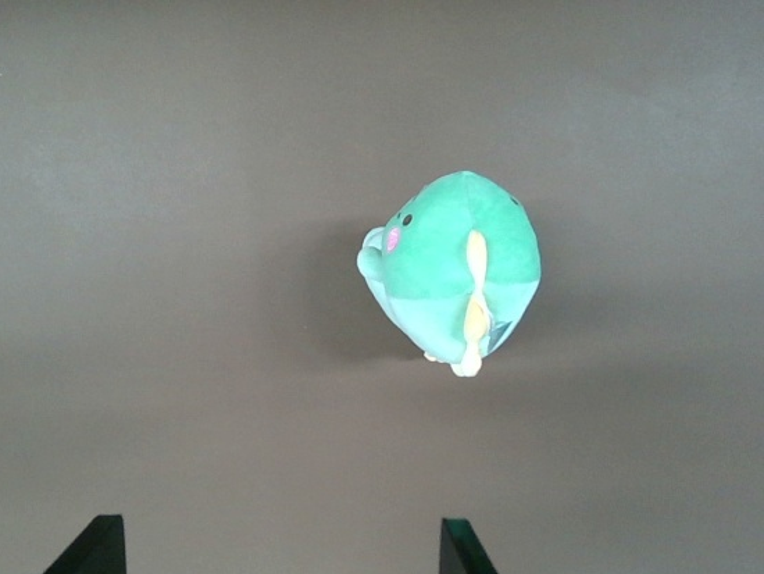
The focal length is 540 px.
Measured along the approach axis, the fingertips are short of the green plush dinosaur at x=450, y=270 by 7 in.
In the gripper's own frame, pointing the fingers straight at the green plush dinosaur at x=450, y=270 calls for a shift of 4 in to the right and 3 in up.
